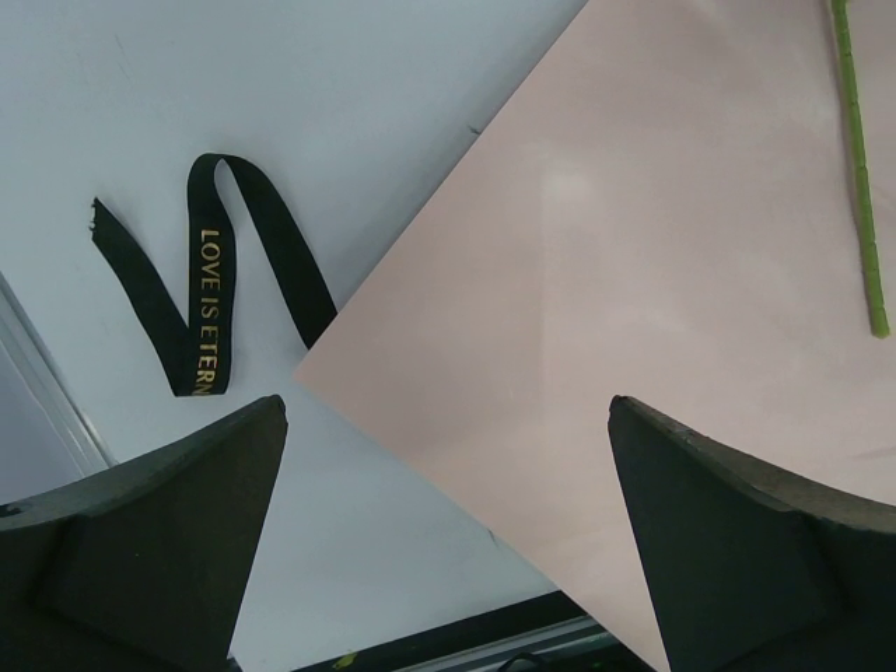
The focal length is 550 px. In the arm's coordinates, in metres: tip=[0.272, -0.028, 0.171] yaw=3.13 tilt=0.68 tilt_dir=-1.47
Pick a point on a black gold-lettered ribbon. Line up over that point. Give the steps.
Black gold-lettered ribbon: pixel (193, 349)
Going straight down, the gripper lands at: (478, 317)
Gap right in the image ≈ -0.157 m
Gap up in the image ≈ -0.018 m
Image right, in the arm's axes = (cos(yaw), sin(yaw)) = (cos(3.13), sin(3.13)) = (-1.000, 0.012)
Image up, in the arm's axes = (-sin(yaw), cos(yaw)) = (-0.012, -1.000)
Move = gap right · image right + gap up · image up = -0.157 · (-1.000, 0.012) + (-0.018) · (-0.012, -1.000) = (0.157, 0.016) m
Target = tip + move = (0.272, -0.028) + (0.157, 0.016) = (0.429, -0.012) m
Length of the move = √(0.157² + 0.016²) = 0.158 m
Lined up already (within 0.02 m)? 0.158 ≥ 0.02, so no
